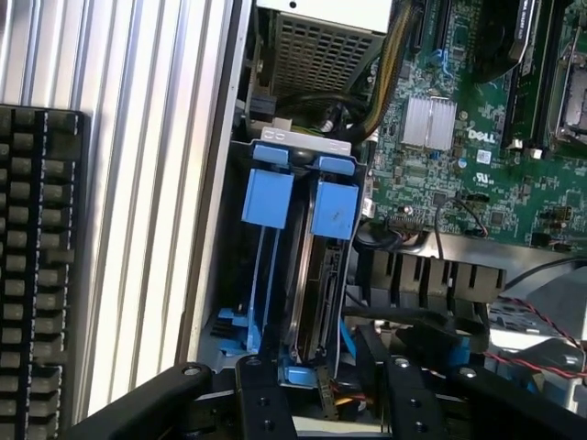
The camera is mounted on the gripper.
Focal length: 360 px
<question>Which is nearer to us in this shot, pixel 422,92 or pixel 492,273?
1) pixel 492,273
2) pixel 422,92</question>
<answer>1</answer>
<question>What's the distance to pixel 334,357 from the camera position?
1) 81.2 centimetres
2) 38.4 centimetres
3) 18.2 centimetres</question>
<answer>3</answer>
<question>How much depth separates pixel 206,256 from pixel 153,236?
1) 2.4 centimetres
2) 8.7 centimetres
3) 4.6 centimetres
4) 16.8 centimetres</question>
<answer>4</answer>
<question>Distance of pixel 510,103 from the lens?
1) 71.6 centimetres
2) 6.8 centimetres
3) 32.7 centimetres
4) 14.9 centimetres</question>
<answer>3</answer>
<question>what depth is pixel 383,138 at
1) 19.5 centimetres
2) 11.8 centimetres
3) 32.0 centimetres</question>
<answer>3</answer>
